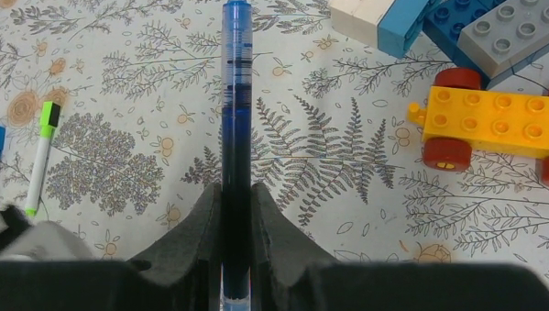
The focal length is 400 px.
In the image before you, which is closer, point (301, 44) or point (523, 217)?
point (523, 217)

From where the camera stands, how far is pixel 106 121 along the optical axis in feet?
1.138

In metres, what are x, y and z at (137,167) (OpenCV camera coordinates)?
(-0.115, 0.010, 0.325)

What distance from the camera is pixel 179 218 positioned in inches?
11.92

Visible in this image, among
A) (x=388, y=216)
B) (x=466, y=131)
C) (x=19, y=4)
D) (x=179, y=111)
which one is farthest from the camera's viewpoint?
(x=19, y=4)

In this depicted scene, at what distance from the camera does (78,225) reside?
323mm

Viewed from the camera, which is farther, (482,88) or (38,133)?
(38,133)

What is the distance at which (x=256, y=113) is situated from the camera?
0.312 metres

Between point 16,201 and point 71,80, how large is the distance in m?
0.126

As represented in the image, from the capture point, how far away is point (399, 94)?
290 mm

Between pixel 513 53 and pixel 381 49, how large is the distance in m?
0.086

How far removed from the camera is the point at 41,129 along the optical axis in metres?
0.350

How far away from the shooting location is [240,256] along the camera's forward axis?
0.129 metres

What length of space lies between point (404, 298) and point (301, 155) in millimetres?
260

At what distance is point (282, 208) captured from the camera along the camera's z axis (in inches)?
11.26

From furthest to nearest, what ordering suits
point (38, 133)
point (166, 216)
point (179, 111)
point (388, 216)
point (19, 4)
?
point (19, 4), point (38, 133), point (179, 111), point (166, 216), point (388, 216)

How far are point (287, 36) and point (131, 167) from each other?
170 millimetres

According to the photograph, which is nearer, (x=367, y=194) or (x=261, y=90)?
(x=367, y=194)

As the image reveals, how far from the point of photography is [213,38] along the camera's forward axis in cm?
34.3

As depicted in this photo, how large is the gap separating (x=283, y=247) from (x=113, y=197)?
0.897ft

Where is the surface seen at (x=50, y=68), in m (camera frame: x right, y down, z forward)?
(-0.230, -0.089, 0.384)

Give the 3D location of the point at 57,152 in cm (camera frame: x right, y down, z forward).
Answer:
(-20.2, -0.2, 35.1)

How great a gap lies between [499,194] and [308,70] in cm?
15.5
